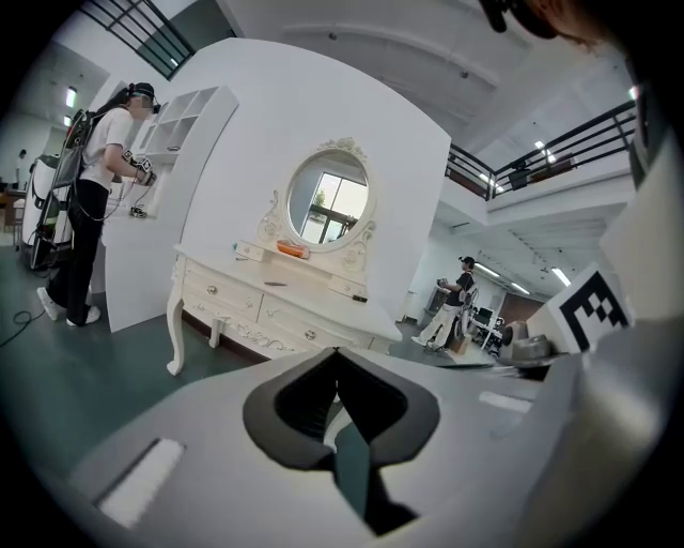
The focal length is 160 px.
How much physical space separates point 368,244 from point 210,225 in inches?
42.31

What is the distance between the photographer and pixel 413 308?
368.3cm

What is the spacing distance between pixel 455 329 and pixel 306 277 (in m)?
3.550

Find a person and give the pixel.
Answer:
(100, 203)

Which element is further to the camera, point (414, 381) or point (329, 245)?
point (329, 245)

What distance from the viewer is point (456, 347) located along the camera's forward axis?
3071 mm

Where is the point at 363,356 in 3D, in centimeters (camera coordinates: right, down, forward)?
(1.7, 5.2, 9.2)

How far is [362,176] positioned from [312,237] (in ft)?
1.534

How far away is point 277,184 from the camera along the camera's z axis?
2.830ft

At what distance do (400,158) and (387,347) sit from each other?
1010 mm

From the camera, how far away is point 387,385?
0.203 ft

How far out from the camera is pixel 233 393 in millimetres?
50

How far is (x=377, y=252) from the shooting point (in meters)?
0.880

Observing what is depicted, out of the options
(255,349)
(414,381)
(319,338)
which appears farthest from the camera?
(255,349)

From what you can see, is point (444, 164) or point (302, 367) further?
point (444, 164)

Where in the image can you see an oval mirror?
[328, 201]

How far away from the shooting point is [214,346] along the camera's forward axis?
96.6 cm

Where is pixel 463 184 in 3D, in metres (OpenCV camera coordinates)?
(2.455, -1.696, 2.443)

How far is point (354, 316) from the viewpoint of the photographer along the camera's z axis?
21.54 inches
